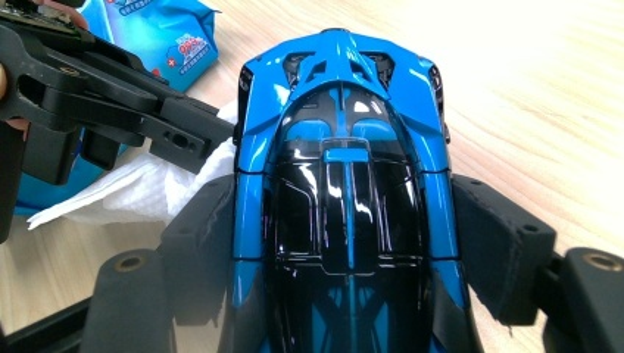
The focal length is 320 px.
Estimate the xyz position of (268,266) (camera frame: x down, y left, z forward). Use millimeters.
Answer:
(20, 9, 71)

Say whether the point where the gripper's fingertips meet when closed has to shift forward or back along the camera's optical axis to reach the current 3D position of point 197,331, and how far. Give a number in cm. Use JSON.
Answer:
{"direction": "forward", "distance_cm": 5.9}

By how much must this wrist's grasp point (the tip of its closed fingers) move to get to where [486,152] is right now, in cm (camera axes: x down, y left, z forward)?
(-2.2, -10.7, 9.9)

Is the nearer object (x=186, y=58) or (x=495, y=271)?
(x=495, y=271)

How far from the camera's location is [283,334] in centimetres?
6.6

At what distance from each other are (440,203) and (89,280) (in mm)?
214

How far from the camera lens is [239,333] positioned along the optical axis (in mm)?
66

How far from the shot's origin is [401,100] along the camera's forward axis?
0.088m

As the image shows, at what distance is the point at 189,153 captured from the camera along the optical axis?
0.391 feet

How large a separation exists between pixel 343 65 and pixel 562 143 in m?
0.193

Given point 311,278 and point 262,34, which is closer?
point 311,278

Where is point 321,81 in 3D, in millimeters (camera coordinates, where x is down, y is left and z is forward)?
(-27, -3, 90)

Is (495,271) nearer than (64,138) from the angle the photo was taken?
Yes

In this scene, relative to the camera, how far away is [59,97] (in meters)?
0.100

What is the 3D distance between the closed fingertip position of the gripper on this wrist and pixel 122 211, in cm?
9.4

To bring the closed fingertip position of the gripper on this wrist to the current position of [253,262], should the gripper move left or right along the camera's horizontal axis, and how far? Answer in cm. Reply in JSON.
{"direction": "left", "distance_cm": 2.2}

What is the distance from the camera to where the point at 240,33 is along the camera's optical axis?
0.325 m

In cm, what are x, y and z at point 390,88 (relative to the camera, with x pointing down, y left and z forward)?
(-2.5, -2.2, 9.0)

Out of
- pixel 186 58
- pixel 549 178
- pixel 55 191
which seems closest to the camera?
pixel 549 178

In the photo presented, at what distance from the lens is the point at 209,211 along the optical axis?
0.069 m

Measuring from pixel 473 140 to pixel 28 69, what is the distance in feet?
0.759

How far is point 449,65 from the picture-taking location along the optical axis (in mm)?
261

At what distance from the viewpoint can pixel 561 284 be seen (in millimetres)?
58

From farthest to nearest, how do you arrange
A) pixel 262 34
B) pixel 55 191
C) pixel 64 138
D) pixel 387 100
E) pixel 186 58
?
pixel 262 34
pixel 186 58
pixel 55 191
pixel 64 138
pixel 387 100

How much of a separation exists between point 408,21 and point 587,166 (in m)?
0.192

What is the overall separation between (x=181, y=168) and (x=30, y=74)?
2.11 inches

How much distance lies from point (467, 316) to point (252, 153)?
6.3 centimetres
